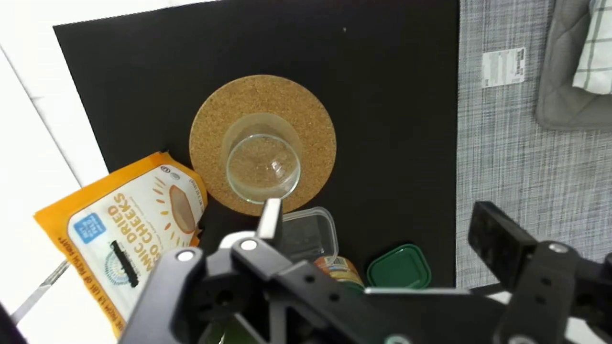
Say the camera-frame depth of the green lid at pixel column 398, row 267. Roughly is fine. 21in
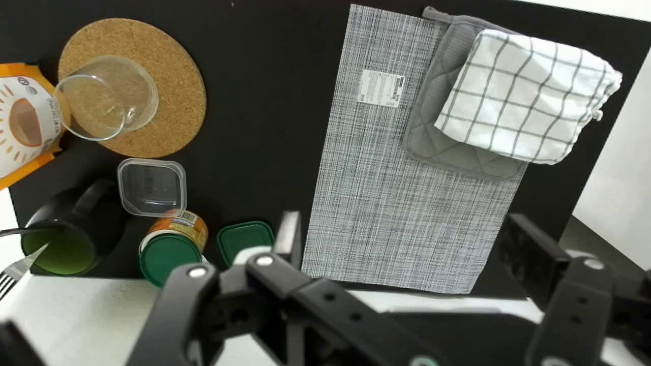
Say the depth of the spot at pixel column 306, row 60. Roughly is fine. 20in
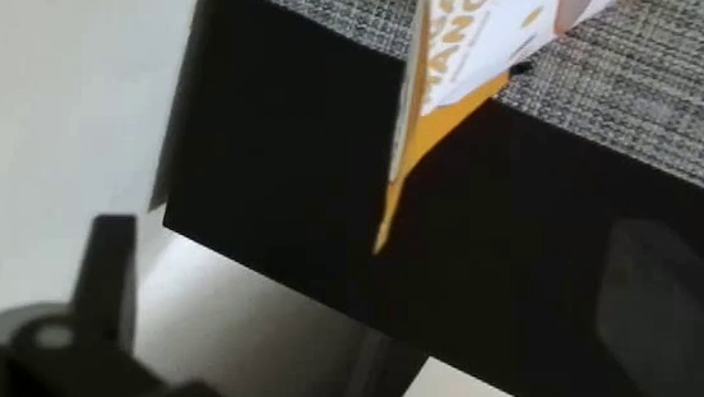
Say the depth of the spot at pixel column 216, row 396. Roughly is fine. 4in
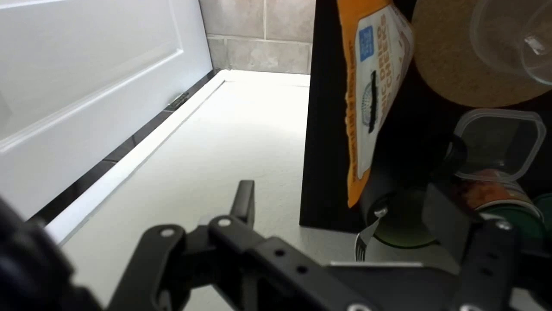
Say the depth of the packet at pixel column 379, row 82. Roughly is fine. 9in
